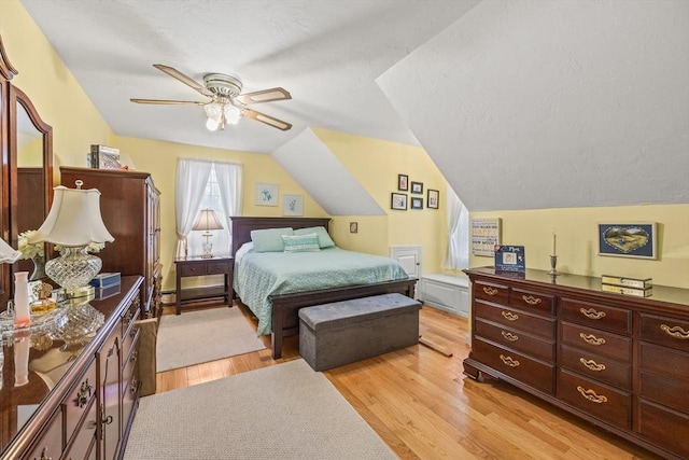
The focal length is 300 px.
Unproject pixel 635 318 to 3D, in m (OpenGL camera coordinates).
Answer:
(1.50, -0.46, -1.52)

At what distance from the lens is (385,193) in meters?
4.10

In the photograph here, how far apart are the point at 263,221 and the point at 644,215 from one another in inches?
164

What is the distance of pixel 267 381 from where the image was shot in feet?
7.23

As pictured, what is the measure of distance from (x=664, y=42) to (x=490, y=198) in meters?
1.46

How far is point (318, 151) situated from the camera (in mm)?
3844

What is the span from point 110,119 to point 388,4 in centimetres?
327

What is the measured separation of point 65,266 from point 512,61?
8.48 ft

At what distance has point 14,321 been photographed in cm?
100

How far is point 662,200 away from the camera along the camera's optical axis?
5.82ft

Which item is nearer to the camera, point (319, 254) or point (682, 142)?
point (682, 142)

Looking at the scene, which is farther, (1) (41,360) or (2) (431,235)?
(2) (431,235)

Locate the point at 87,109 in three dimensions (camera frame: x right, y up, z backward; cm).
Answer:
(-232, 109, -267)

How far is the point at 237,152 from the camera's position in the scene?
4.53 meters

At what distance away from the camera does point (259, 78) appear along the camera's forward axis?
230 centimetres

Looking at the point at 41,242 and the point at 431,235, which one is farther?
the point at 431,235

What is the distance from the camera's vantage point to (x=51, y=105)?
1921 millimetres

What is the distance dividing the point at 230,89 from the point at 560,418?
3217mm

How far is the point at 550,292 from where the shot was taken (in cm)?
184

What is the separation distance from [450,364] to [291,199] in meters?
3.48

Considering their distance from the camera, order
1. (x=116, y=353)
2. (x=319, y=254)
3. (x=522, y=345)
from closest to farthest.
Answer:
(x=116, y=353) < (x=522, y=345) < (x=319, y=254)

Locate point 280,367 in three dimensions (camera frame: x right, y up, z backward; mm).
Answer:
(-521, -1121, -2400)

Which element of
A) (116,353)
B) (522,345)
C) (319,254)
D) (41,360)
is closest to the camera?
(41,360)
